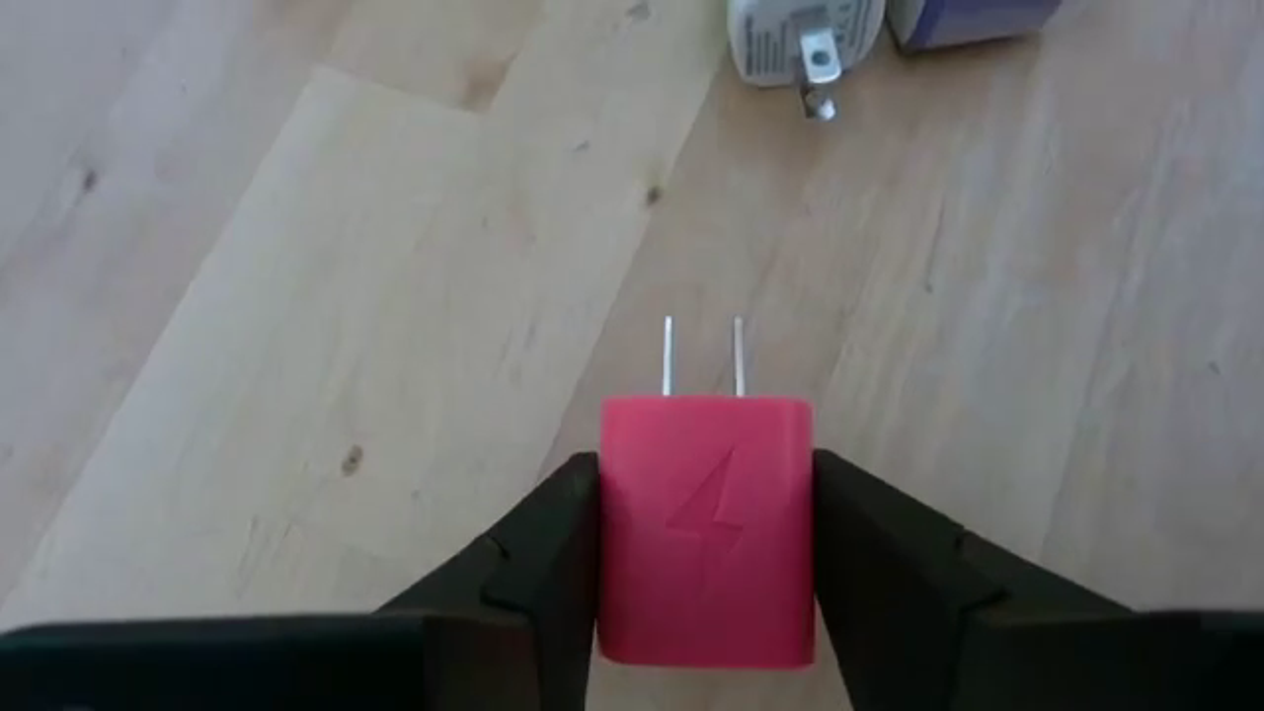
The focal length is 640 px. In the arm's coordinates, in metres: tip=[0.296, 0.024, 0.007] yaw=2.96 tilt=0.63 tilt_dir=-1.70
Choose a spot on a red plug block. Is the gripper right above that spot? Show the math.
Red plug block: pixel (706, 532)
Spot straight below the gripper: (696, 474)
Gap right in the image ~ 0.001 m
Gap up in the image ~ -0.010 m
Image right, in the arm's axes = (cos(yaw), sin(yaw)) = (cos(2.96), sin(2.96)) = (-0.984, 0.181)
Image up, in the arm's axes = (-sin(yaw), cos(yaw)) = (-0.181, -0.984)
Move = gap right * image right + gap up * image up = 0.001 * (-0.984, 0.181) + (-0.010) * (-0.181, -0.984) = (0.001, 0.010) m
New position = tip + move = (0.296, 0.024) + (0.001, 0.010) = (0.297, 0.034) m
Length of the move = sqrt(0.001**2 + 0.010**2) = 0.010 m
Lined up (within 0.02 m)? 0.010 < 0.02, so yes
